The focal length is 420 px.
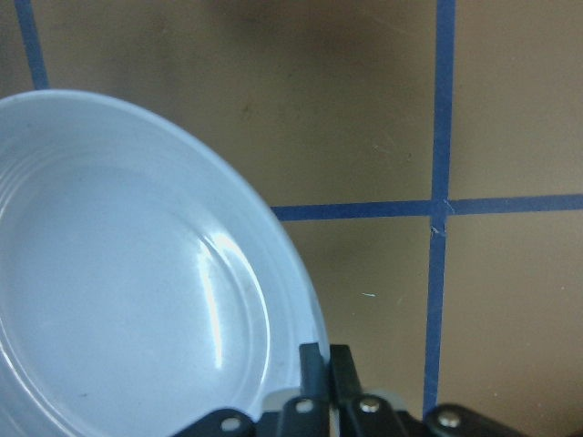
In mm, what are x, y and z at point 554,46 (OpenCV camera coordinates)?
(142, -93, 229)

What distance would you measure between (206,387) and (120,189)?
98 millimetres

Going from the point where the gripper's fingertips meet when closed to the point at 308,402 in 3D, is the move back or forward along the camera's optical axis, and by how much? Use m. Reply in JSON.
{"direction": "back", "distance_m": 0.046}

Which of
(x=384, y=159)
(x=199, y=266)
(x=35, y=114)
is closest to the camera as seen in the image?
(x=35, y=114)

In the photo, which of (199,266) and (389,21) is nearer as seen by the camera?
(199,266)

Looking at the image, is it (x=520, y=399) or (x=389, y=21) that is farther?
(x=520, y=399)

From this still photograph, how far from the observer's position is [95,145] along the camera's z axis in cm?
17.3

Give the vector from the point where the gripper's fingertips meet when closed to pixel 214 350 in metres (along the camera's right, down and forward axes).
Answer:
(-0.048, 0.002, 0.033)

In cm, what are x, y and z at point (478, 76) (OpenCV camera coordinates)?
(10.4, -7.9, 23.7)

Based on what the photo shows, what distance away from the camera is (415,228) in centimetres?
26.7

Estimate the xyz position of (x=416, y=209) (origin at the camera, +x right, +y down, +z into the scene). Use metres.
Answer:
(0.076, -0.005, 0.263)

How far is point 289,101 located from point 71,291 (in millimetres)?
153

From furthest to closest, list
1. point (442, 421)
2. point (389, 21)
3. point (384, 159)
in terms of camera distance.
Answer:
1. point (384, 159)
2. point (389, 21)
3. point (442, 421)

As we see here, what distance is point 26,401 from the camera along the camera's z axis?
20.2cm

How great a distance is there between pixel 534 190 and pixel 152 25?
24.4 centimetres

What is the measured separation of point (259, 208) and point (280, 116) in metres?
0.099

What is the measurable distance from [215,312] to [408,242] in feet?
0.448

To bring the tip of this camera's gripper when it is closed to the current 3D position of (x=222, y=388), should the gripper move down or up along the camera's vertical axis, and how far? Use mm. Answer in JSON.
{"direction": "down", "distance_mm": 20}

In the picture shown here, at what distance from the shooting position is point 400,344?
293 millimetres

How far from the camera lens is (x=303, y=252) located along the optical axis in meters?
0.277

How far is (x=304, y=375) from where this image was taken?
13.3 centimetres

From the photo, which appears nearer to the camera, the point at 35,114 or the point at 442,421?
the point at 442,421

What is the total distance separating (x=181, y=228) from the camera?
18.8 cm

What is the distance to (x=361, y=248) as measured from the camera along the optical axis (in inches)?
10.76

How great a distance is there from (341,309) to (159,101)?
17.7cm

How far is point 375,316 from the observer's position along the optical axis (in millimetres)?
288

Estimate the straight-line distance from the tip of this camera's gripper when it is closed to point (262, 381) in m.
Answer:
0.039
